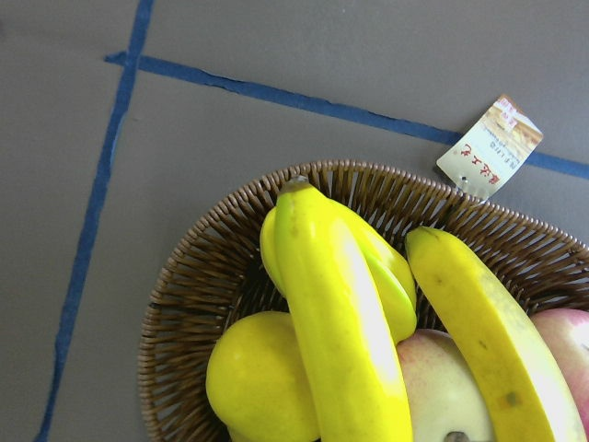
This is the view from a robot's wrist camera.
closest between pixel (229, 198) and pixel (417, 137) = pixel (229, 198)
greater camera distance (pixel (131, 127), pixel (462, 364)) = pixel (131, 127)
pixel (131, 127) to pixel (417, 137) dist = 19.2 cm
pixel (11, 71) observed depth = 27.4 cm
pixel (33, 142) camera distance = 27.5 cm
